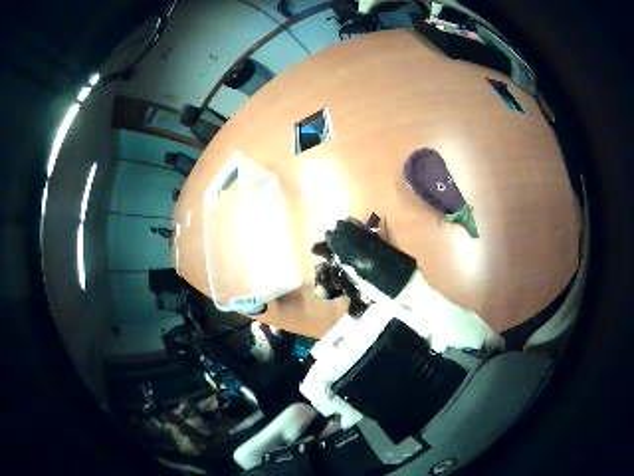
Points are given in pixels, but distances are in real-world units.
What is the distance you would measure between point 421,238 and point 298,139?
19.66 inches

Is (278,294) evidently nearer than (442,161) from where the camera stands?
No

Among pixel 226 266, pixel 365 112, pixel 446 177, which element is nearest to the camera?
pixel 446 177

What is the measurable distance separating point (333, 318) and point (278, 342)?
43.03 inches

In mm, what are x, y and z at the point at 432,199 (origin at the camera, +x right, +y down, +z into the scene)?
(212, -63, 221)

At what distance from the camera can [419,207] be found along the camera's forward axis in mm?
282

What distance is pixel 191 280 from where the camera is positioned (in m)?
1.16

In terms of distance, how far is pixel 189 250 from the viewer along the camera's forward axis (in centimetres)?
119.9

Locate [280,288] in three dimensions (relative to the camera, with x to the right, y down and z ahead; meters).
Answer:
(-0.089, 0.140, 0.366)

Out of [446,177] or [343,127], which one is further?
[343,127]

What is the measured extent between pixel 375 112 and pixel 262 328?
5.110ft

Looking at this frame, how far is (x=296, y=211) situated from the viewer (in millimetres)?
464

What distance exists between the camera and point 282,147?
0.52m

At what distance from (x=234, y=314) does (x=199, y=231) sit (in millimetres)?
1979

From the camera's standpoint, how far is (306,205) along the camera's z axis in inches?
17.53

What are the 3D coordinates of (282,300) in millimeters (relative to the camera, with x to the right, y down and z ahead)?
(-112, 228, 480)

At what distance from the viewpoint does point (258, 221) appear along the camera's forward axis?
349mm

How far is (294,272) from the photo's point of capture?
423mm

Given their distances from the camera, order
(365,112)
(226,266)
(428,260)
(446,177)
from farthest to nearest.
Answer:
1. (226,266)
2. (365,112)
3. (428,260)
4. (446,177)

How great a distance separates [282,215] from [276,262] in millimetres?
159

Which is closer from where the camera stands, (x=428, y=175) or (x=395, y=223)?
(x=428, y=175)

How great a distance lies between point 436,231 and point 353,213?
0.647ft

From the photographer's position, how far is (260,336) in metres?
1.14
